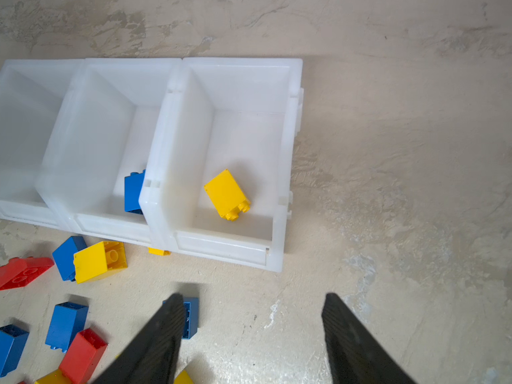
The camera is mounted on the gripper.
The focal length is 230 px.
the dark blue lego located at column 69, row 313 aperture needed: 36 millimeters
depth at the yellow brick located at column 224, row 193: 235 millimeters
